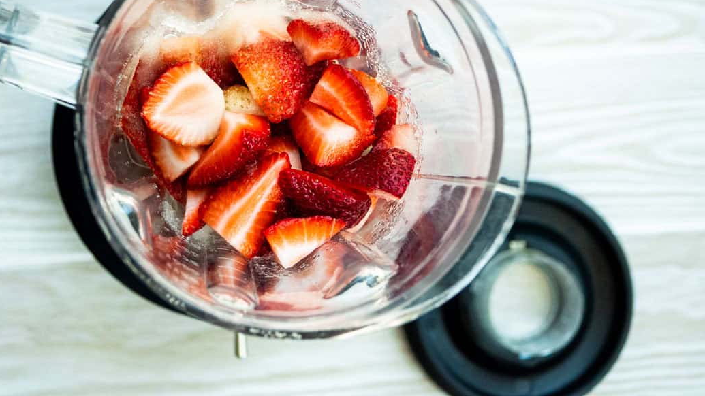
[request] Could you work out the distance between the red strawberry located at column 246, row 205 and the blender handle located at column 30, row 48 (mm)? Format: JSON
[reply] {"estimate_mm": 99}
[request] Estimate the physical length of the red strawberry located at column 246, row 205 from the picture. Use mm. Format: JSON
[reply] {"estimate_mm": 39}
